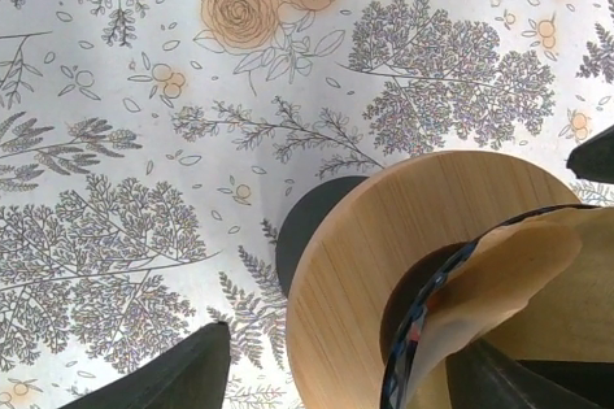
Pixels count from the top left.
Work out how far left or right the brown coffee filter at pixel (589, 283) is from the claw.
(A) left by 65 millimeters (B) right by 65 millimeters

B

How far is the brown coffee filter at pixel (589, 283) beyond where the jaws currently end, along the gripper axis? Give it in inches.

0.3 inches

